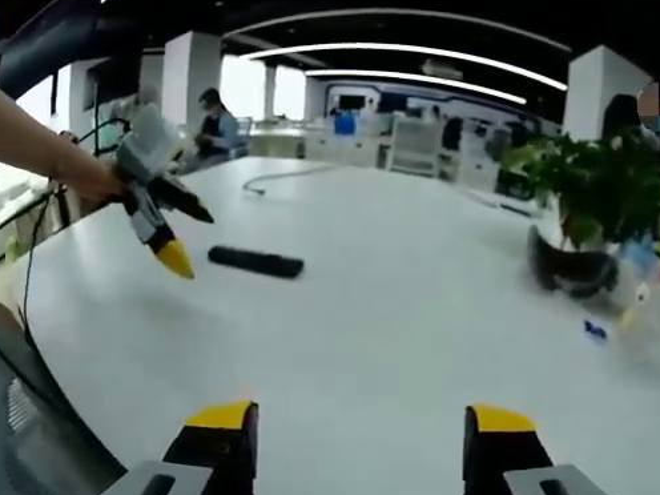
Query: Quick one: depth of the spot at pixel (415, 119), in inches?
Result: 88.3 in
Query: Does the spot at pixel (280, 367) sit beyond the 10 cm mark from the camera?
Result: Yes
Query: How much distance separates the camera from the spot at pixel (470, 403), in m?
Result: 0.194 m
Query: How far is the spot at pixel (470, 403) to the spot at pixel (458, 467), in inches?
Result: 2.6 in
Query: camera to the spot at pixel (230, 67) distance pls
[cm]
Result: 404.0 cm
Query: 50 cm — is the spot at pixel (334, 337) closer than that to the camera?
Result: Yes
